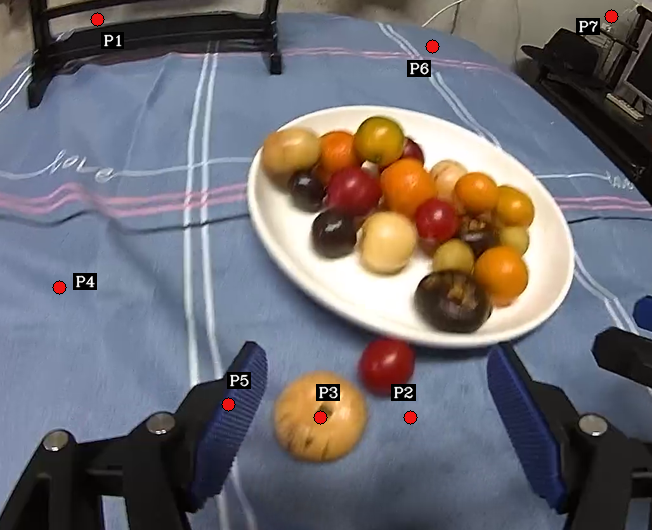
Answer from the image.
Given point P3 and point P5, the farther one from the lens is point P3.
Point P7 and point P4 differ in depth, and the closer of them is point P4.
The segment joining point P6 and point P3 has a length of 0.637 meters.
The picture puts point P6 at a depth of 0.583 meters.
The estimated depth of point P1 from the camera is 0.832 meters.
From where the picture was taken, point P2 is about 0.199 meters away.
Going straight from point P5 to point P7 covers 1.830 meters.
